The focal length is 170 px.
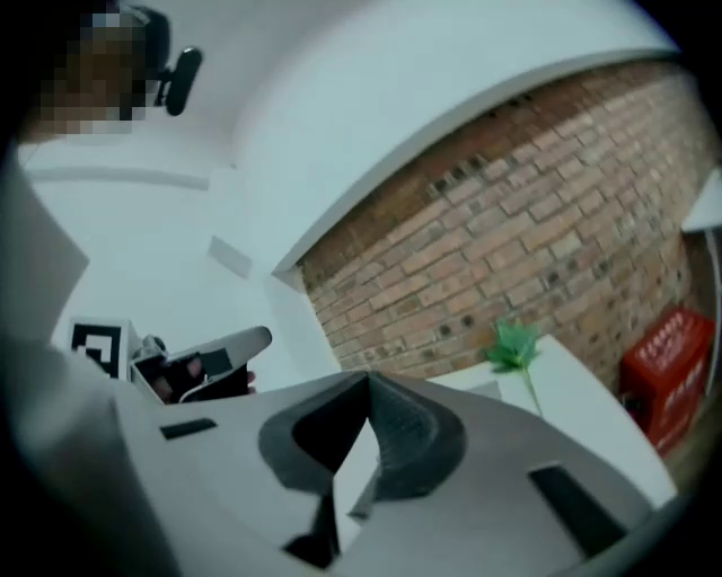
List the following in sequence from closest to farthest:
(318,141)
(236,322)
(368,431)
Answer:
1. (368,431)
2. (318,141)
3. (236,322)

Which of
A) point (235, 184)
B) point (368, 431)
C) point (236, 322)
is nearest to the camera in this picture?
point (368, 431)

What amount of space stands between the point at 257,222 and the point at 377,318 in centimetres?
73.2

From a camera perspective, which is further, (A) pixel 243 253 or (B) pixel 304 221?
(A) pixel 243 253

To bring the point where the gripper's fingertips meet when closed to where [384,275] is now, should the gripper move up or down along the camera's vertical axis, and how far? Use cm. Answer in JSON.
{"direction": "up", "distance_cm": 9.4}

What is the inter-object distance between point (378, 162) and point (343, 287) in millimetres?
474

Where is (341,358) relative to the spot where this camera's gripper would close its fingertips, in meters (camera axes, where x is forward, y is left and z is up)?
(0.632, 0.109, -0.277)

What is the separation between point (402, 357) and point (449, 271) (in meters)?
0.350

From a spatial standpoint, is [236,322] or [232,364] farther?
[236,322]

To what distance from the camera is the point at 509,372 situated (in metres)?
0.334

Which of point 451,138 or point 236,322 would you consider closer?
point 451,138

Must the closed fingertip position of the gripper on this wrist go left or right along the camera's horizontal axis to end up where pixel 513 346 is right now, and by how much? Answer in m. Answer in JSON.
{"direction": "right", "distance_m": 0.378}

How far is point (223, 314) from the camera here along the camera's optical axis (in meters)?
0.593

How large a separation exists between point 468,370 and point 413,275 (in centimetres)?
36.2

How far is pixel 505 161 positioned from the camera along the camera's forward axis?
1.192ft

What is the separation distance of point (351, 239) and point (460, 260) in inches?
16.08

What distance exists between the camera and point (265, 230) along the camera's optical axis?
69.8cm

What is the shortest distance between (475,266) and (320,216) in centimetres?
51.8

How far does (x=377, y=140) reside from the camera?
402 mm

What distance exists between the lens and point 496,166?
1.250 feet

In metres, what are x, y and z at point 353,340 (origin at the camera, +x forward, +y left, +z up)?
(0.696, 0.055, -0.228)

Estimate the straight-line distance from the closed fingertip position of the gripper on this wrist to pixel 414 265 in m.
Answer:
0.490

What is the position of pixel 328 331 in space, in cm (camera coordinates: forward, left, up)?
(76.3, 17.5, -20.9)

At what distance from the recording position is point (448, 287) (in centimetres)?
50.2

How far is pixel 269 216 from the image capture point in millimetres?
676

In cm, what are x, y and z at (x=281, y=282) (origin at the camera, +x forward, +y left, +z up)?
(74.4, 39.7, 2.2)

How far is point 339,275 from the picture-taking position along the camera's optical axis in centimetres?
70.7
